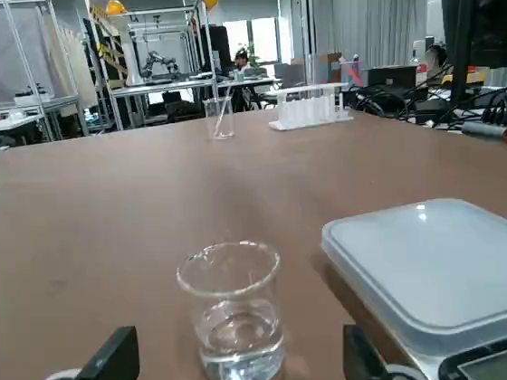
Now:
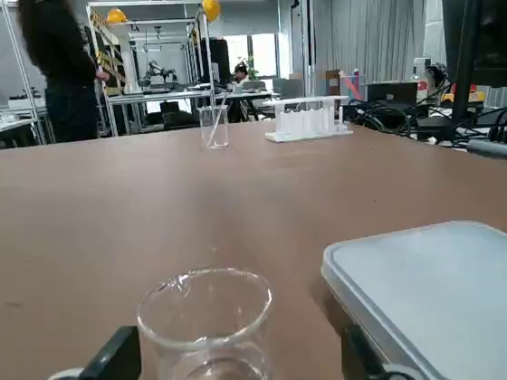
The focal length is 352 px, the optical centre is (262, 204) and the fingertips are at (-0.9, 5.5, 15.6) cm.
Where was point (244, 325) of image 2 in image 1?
[257, 280]
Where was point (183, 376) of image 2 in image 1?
[211, 326]
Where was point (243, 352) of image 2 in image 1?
[256, 308]
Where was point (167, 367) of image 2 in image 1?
[199, 317]
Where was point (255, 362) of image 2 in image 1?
[266, 315]
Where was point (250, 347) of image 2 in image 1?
[262, 304]
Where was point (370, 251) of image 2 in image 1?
[364, 226]
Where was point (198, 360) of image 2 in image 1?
[222, 315]
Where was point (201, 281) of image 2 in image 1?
[221, 253]
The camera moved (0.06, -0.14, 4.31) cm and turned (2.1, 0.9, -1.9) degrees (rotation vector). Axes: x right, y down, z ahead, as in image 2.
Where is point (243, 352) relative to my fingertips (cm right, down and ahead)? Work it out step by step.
In image 1: (256, 308)
Lens distortion: small
Without the rotation = (256, 308) rotated by (-2.1, -0.9, 1.9) degrees = (247, 322)
Disparity in y = 322 - 352 = -30 px
Pixels from centre = 322 - 204 = 118 px
Depth = (focal length * move down - pixels from centre * move ahead) / disparity = (352 * (-0.14) - 118 * 4.31) / (-30) = (-49.28 - 508.58) / (-30) = -557.86 / (-30) = 18.6 cm
Right of the camera = (x - centre x) * depth / focal length = (243 - 262) * 18.6 / 352 = -1.0 cm
Down from the camera = (y - centre y) * depth / focal length = (352 - 204) * 18.6 / 352 = 7.8 cm
Offset = (right, down, depth) - fingertips = (-1.0, 7.8, 18.6) - (-0.9, 5.5, 15.6) = (-0.1, 2.3, 3.0) cm
Would the fingertips close on that exact spot? no
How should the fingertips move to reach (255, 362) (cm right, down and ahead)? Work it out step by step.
In image 1: (266, 315)
Lens distortion: small
Without the rotation = (266, 315) rotated by (-2.1, -0.9, 1.9) degrees = (257, 329)
Disparity in y = 329 - 362 = -33 px
Pixels from centre = 329 - 204 = 125 px
Depth = (focal length * move down - pixels from centre * move ahead) / disparity = (352 * (-0.14) - 125 * 4.31) / (-33) = (-49.28 - 538.75) / (-33) = -588.03 / (-33) = 17.8 cm
Right of the camera = (x - centre x) * depth / focal length = (255 - 262) * 17.8 / 352 = -0.4 cm
Down from the camera = (y - centre y) * depth / focal length = (362 - 204) * 17.8 / 352 = 8.0 cm
Offset = (right, down, depth) - fingertips = (-0.4, 8.0, 17.8) - (-0.9, 5.5, 15.6) = (0.5, 2.5, 2.2) cm
Would the fingertips close on that exact spot? no
